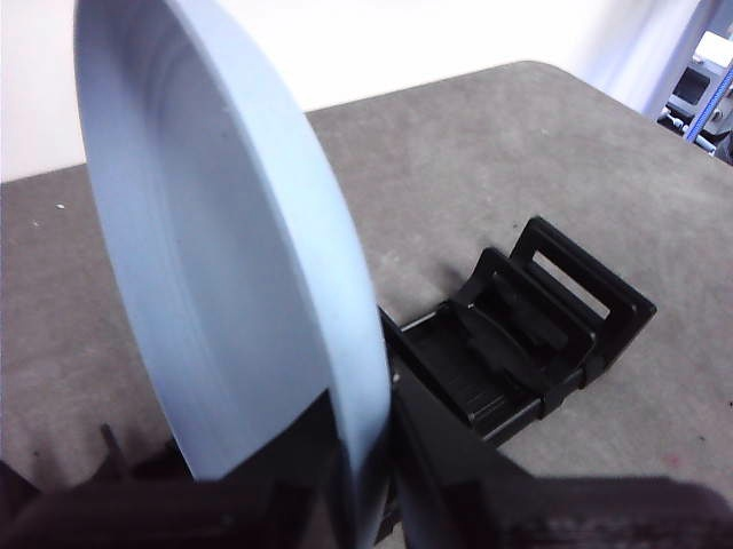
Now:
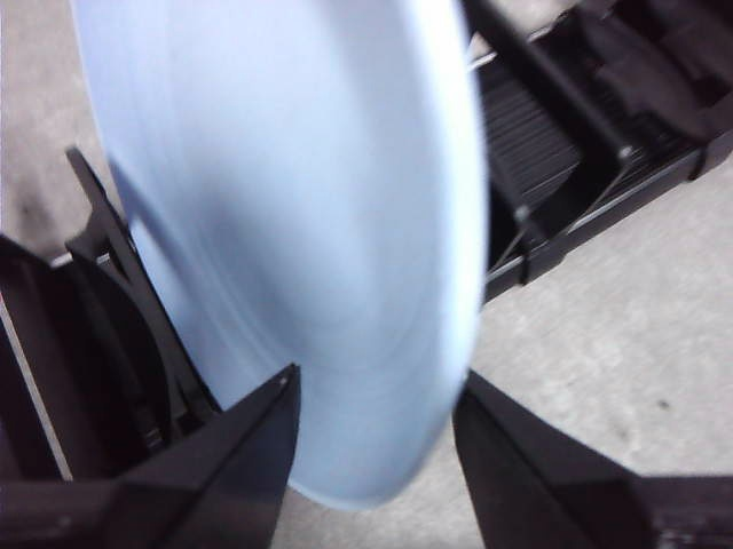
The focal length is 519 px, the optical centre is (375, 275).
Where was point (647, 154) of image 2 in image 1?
[507, 400]
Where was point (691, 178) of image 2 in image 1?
[539, 418]
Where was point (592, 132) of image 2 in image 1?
[452, 401]
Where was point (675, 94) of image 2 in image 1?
[520, 358]
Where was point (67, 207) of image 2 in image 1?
[69, 453]
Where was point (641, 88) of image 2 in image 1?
[497, 354]
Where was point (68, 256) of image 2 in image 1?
hidden
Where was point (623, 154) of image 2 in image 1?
[470, 418]
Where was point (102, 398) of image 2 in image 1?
out of view
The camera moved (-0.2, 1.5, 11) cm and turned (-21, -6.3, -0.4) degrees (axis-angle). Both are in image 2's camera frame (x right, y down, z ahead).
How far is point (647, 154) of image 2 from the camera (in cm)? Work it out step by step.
Same point in image 1: (507, 400)
Lens distortion: small
With the camera's turn undone = (507, 400) rotated by (21, 6.3, 0.4) degrees = (567, 209)
Parallax in x = 567 − 647 = -80 px
Pixels from centre = 567 − 375 = 192 px
Depth = (focal length × move right − pixels from centre × move ahead) / parallax = (519 × (-0.2) − 192 × 11) / (-80) = (-103.8 − 2112) / (-80) = -2215.8 / (-80) = 27.7 cm
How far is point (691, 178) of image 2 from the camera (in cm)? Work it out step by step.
Same point in image 1: (539, 418)
Lens distortion: small
With the camera's turn undone = (539, 418) rotated by (21, 6.3, 0.4) degrees = (598, 227)
Parallax in x = 598 − 691 = -93 px
Pixels from centre = 598 − 375 = 223 px
Depth = (focal length × move right − pixels from centre × move ahead) / parallax = (519 × (-0.2) − 223 × 11) / (-93) = (-103.8 − 2453) / (-93) = -2556.8 / (-93) = 27.5 cm
